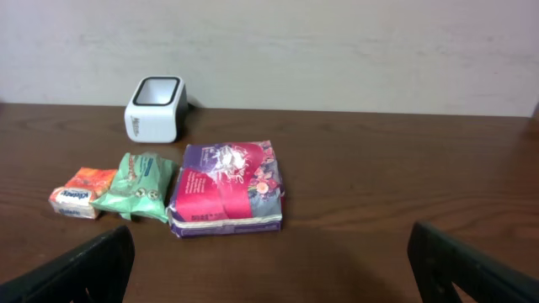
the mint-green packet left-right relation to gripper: Left.
